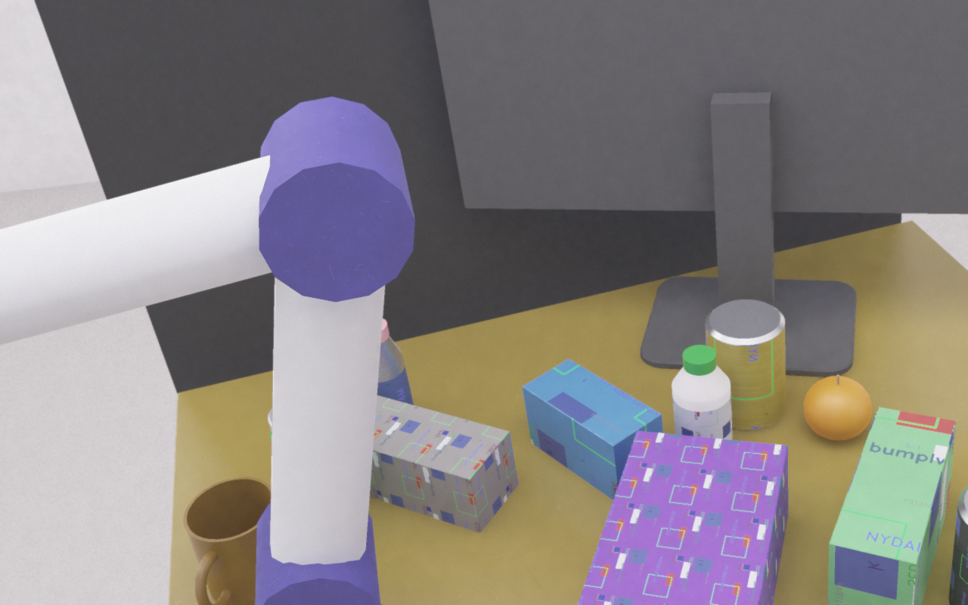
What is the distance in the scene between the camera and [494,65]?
1188 mm

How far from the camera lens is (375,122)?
0.739 m

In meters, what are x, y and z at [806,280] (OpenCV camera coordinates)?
(0.365, -0.024, 1.325)

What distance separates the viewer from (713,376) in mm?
1068

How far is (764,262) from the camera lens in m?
1.199

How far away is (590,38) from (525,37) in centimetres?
6.5

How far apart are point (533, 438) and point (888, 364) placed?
372 millimetres

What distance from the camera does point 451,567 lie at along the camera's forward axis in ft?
3.436

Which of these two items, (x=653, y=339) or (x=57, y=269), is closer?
(x=57, y=269)

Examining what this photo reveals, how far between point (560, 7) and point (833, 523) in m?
0.543

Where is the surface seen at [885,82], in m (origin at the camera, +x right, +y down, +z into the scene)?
(0.373, -0.204, 1.086)

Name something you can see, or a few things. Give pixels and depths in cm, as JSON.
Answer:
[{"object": "can", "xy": [750, 360], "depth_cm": 109.1}, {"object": "bottle", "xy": [702, 396], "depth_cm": 106.7}]

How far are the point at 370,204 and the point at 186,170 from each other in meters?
0.635

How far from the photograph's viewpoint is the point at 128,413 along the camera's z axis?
2.907 m

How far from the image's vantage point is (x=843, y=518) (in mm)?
901

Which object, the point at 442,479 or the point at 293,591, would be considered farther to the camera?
the point at 442,479

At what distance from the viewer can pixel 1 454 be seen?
9.313 feet

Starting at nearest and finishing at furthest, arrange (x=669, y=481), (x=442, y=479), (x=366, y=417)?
1. (x=366, y=417)
2. (x=669, y=481)
3. (x=442, y=479)
